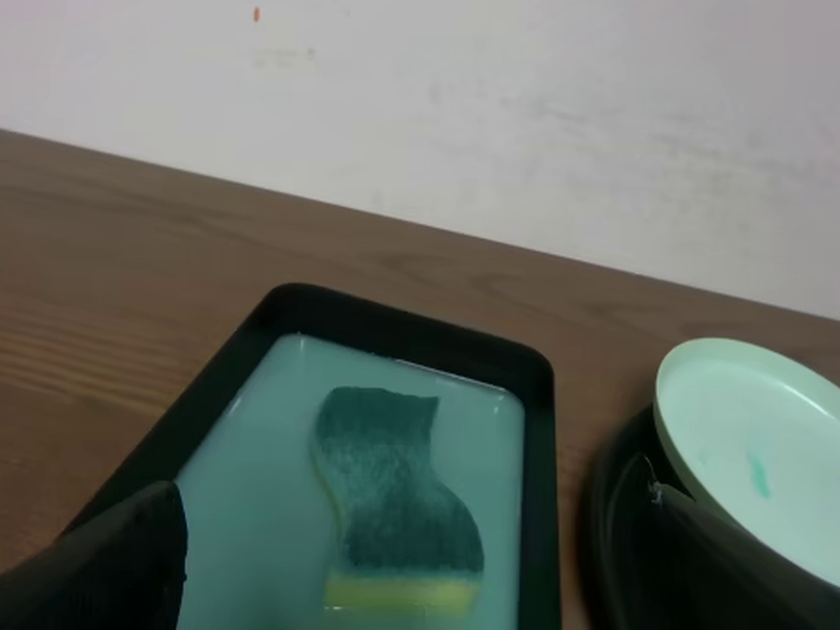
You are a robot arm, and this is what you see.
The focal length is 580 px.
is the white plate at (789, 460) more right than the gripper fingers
Yes.

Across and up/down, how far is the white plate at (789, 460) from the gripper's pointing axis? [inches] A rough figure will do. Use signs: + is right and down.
(10, 7)

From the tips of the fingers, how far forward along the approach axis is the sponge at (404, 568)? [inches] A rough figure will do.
4

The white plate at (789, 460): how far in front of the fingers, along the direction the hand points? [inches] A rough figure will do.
9

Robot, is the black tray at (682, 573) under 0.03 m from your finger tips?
No.

